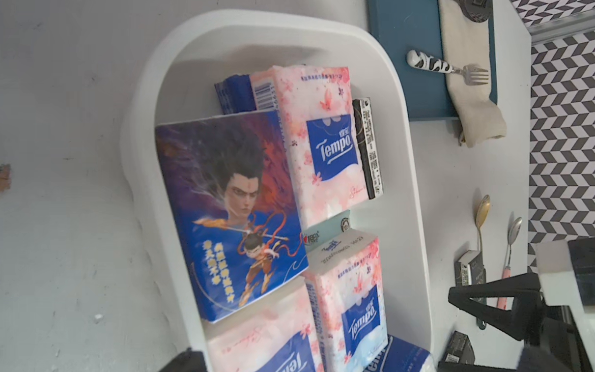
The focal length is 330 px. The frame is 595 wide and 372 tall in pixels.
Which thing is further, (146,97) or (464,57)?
(464,57)

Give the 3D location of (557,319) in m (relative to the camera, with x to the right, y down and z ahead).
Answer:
(0.202, 0.097, 0.241)

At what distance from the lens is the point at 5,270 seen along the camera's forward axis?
0.142 meters

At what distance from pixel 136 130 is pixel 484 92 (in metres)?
0.453

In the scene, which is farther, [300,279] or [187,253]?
[300,279]

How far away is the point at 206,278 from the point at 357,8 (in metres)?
0.246

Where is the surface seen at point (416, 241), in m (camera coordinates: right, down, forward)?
(0.087, 0.037, 0.232)

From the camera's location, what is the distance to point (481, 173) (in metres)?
0.467

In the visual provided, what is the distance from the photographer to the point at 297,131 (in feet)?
0.526

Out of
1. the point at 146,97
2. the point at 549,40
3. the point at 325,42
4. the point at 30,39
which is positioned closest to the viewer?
the point at 146,97

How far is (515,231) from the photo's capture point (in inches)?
22.41

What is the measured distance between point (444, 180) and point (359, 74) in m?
0.236

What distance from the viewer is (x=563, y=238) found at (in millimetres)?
647

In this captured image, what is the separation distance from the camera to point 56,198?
15.0 cm

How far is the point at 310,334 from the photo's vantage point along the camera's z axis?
167 millimetres

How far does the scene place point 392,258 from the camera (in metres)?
0.245

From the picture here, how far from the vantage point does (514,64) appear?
570 mm

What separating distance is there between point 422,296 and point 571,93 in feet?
2.248

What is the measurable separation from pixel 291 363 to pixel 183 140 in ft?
0.351

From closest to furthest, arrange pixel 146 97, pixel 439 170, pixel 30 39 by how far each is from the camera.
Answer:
1. pixel 146 97
2. pixel 30 39
3. pixel 439 170

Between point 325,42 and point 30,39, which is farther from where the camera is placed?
point 325,42

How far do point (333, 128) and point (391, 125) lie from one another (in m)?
0.064

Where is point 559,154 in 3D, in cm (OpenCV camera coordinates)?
(56.9, -6.4, 65.2)
